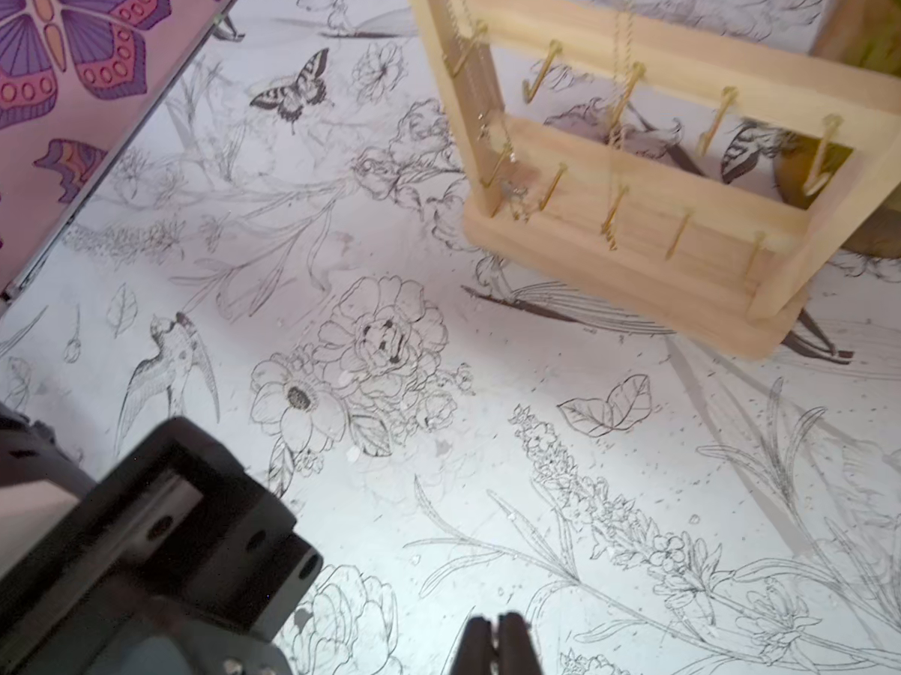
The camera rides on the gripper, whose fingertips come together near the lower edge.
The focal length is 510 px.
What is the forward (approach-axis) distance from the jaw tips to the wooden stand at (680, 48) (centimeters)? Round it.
18 centimeters.
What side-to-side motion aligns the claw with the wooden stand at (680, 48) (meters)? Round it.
Right: 0.08 meters.
